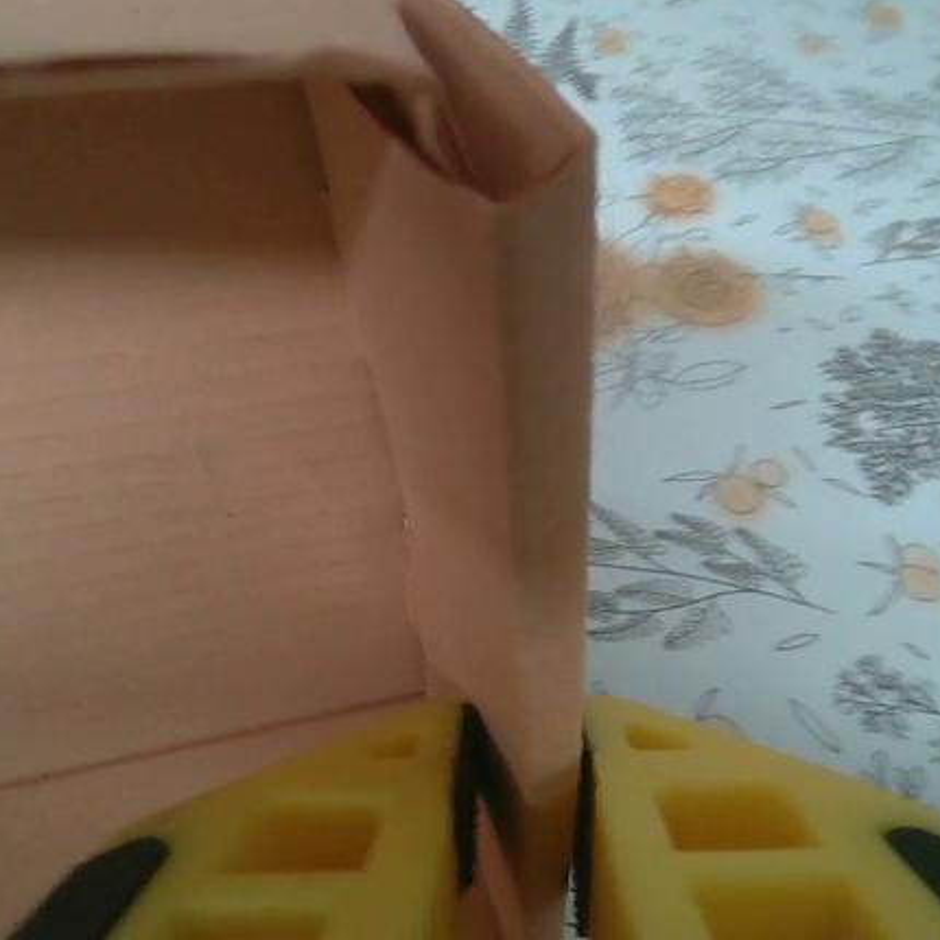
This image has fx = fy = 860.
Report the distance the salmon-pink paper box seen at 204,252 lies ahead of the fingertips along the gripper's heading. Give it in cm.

3.9

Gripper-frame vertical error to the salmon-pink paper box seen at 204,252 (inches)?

up 1.7

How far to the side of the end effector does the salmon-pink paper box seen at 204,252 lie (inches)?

left 1.6

